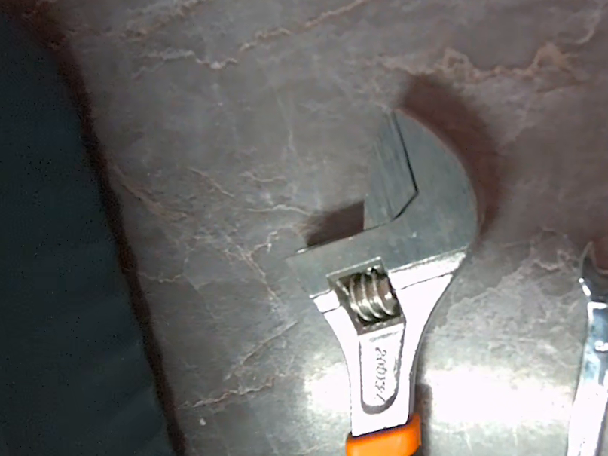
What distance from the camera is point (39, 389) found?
0.14m

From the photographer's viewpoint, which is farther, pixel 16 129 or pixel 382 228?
pixel 16 129

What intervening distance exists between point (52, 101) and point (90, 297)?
0.170 ft

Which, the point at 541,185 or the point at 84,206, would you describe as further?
the point at 84,206

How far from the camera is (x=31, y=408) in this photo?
140 millimetres

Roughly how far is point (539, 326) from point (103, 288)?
13.1 cm

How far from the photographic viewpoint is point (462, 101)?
131mm

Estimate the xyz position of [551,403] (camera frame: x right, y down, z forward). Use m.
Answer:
(0.072, 0.048, 0.133)

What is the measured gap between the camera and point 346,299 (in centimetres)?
14.6

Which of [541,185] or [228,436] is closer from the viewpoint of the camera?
[541,185]

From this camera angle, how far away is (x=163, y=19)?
16.6 cm

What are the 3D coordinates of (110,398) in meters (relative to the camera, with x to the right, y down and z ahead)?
(-0.055, 0.048, 0.166)

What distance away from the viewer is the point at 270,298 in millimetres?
169

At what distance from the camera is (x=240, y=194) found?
166 millimetres

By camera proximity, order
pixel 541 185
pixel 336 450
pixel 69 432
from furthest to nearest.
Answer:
pixel 336 450 > pixel 69 432 > pixel 541 185

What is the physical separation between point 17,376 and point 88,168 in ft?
0.21

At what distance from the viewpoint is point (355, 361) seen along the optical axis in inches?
5.86

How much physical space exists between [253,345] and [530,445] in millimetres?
95

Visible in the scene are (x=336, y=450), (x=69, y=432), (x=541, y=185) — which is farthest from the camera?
(x=336, y=450)

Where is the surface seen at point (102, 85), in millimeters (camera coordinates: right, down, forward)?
(-57, -38, 180)

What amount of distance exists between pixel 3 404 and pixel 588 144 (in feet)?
0.49

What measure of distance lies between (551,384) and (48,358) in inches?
5.33

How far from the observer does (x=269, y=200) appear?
163mm
